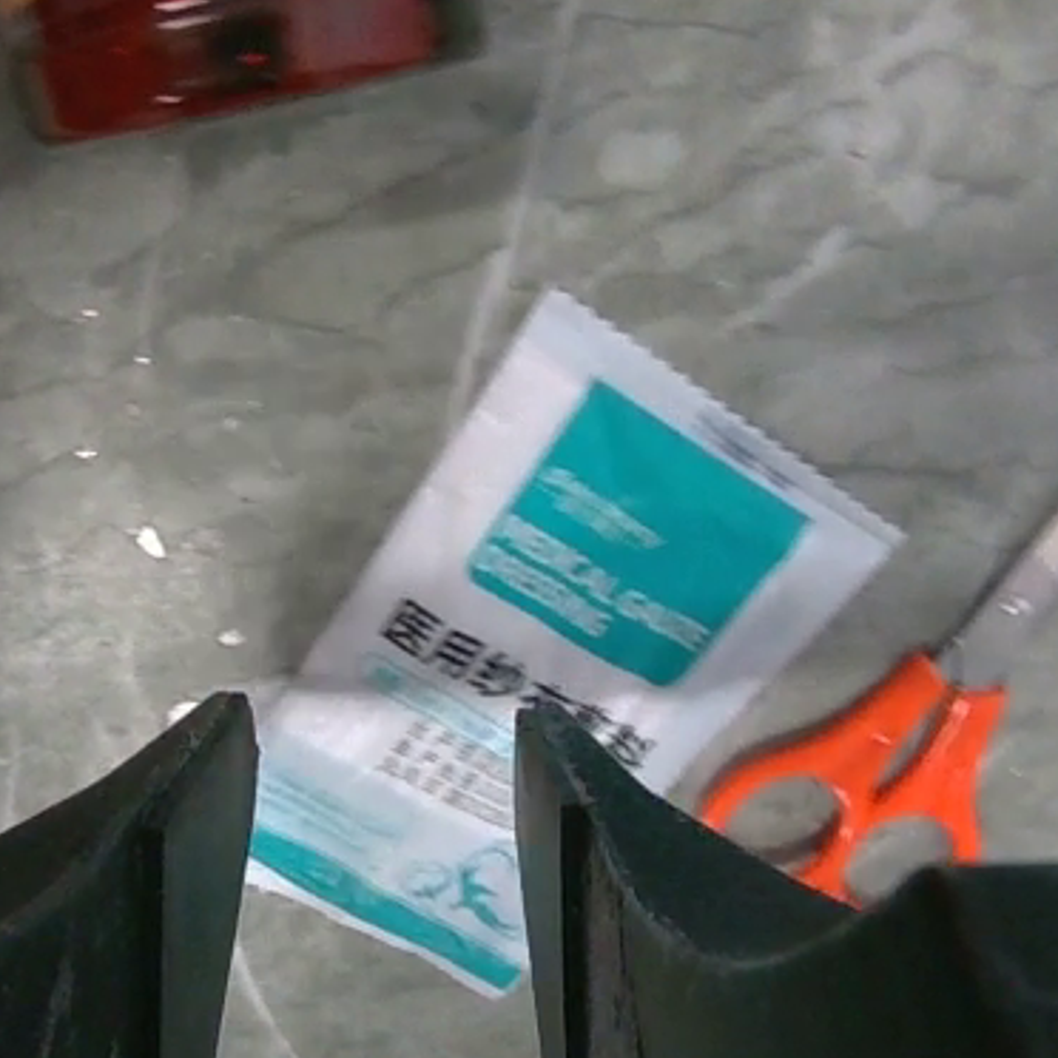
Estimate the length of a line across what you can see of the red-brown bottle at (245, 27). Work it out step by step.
Actual size ≈ 3.8 cm
Edge pixels: (7, 27), (459, 27)
Size in the image = 459 - 7 = 452 px
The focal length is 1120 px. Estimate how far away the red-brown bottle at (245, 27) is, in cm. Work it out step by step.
Distance = focal length * actual size / size in the image = 1120 * 3.8 / 452 = 9.4 cm
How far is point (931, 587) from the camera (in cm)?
15.4
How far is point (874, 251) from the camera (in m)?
0.135
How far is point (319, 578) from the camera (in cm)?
15.6
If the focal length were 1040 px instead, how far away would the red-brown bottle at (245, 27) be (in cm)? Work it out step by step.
Distance = focal length * actual size / size in the image = 1040 * 3.8 / 452 = 8.7 cm
